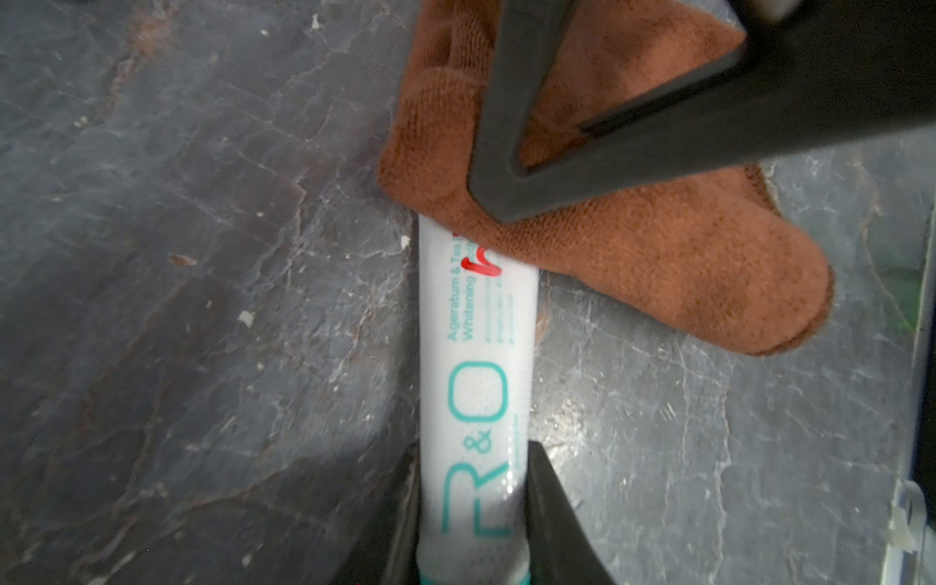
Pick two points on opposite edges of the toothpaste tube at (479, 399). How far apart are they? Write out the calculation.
Physical size ≈ 2.9 cm
Endpoints: (420, 399), (530, 400)
Apparent size = √((530 − 420)² + (400 − 399)²) = 110 px
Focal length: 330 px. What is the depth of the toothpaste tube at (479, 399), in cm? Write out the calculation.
Depth = focal length × physical size / apparent size = 330 × 2.9 / 110 = 8.7 cm
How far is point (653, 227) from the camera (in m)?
0.09
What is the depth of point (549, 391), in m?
0.11
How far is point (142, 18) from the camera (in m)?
0.11
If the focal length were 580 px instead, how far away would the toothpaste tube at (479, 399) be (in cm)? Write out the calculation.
Depth = focal length × physical size / apparent size = 580 × 2.9 / 110 = 15.3 cm
